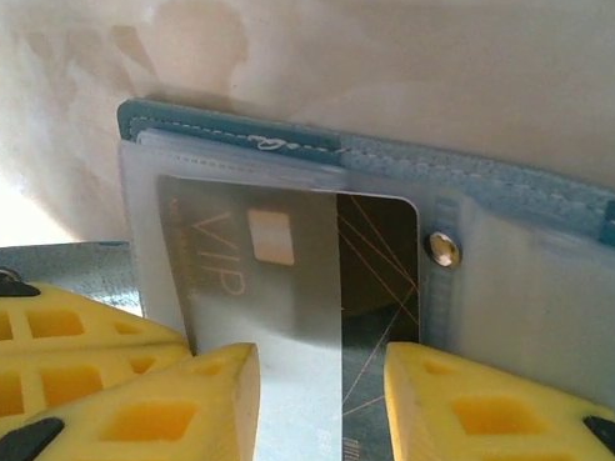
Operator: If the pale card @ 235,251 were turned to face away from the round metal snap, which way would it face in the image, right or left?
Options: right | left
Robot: left
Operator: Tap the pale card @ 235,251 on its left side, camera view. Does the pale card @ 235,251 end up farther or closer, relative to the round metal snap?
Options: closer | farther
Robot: closer
